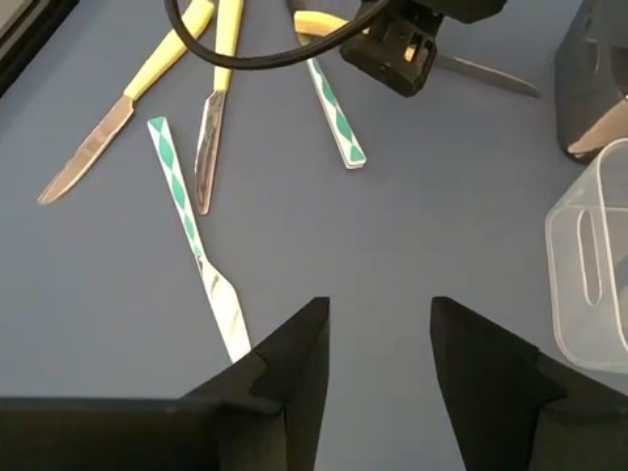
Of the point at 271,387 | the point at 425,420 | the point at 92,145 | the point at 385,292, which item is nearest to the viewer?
the point at 271,387

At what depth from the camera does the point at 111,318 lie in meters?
0.30

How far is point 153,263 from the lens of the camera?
308 millimetres

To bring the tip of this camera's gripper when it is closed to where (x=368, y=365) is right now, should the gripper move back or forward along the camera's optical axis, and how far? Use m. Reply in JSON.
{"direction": "forward", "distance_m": 0.172}

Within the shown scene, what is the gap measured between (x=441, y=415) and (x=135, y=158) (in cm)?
29.2

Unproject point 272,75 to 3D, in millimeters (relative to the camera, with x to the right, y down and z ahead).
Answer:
(-34, -136, 363)

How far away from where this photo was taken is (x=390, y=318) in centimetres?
29.1

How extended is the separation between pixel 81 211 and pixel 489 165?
0.32 m

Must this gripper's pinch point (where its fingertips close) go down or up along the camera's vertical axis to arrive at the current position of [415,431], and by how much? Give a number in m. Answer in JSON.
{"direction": "down", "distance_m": 0.106}

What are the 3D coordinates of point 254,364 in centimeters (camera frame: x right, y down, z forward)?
(-1.0, 2.1, 6.9)

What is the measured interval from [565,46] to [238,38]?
0.28 metres

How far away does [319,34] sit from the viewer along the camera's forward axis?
36.2 centimetres

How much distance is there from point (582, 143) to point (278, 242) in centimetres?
24.1

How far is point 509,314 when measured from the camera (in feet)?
0.95

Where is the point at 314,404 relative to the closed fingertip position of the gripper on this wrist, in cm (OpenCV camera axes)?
(-1.7, 1.2, -2.8)

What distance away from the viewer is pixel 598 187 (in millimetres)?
242

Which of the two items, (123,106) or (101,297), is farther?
(123,106)

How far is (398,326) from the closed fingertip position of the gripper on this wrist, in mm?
190

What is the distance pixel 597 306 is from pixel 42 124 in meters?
0.42

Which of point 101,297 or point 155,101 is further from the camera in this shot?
point 155,101

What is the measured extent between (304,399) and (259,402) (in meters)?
0.01

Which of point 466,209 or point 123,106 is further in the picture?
point 123,106

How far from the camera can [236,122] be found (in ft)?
1.14

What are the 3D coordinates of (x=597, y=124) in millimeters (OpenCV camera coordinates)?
(201, -78, 286)

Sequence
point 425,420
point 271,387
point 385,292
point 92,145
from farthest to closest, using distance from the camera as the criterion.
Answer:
point 92,145 > point 385,292 > point 425,420 > point 271,387

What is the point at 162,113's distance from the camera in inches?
13.83

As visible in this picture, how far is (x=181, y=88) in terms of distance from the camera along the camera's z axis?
35.9cm
